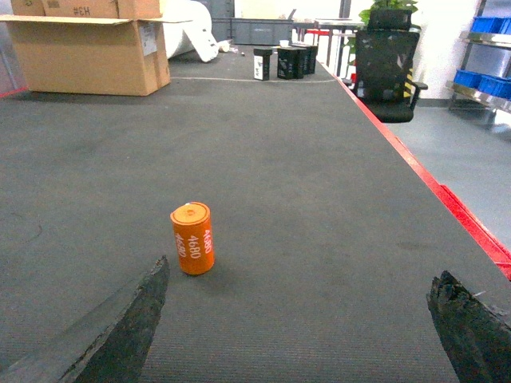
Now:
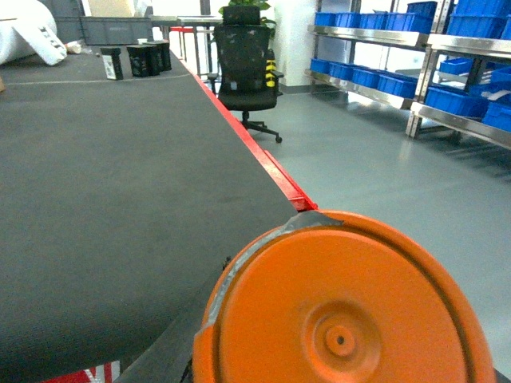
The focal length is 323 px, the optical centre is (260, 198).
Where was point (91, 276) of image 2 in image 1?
[265, 314]
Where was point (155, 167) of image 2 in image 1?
[315, 185]
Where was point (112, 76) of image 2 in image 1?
[259, 77]
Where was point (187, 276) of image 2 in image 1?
[376, 346]
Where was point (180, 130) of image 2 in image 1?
[335, 144]
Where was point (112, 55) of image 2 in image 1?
[263, 56]
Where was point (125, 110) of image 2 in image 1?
[275, 114]
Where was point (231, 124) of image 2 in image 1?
[394, 144]
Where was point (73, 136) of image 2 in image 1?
[230, 136]
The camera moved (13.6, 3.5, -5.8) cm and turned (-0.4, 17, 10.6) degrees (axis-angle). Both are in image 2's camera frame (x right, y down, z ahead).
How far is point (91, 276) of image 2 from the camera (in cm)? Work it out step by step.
In image 1: (265, 314)
Lens distortion: small
Without the rotation = (265, 314) rotated by (0.4, -17, -10.6) degrees = (190, 321)
Parallax in x = 190 − 91 = 99 px
Pixels from centre = 190 − 260 = -70 px
Depth = (focal length × move right − pixels from centre × move ahead) / parallax = (323 × 13.6 − (-70) × (-5.8)) / 99 = (4392.8 − 406) / 99 = 3986.8 / 99 = 40.3 cm
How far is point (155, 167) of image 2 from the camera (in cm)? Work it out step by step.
In image 1: (315, 185)
Lens distortion: small
Without the rotation = (315, 185) rotated by (0.4, -17, -10.6) degrees = (215, 182)
Parallax in x = 215 − 155 = 60 px
Pixels from centre = 215 − 260 = -45 px
Depth = (focal length × move right − pixels from centre × move ahead) / parallax = (323 × 13.6 − (-45) × (-5.8)) / 60 = (4392.8 − 261) / 60 = 4131.8 / 60 = 68.9 cm
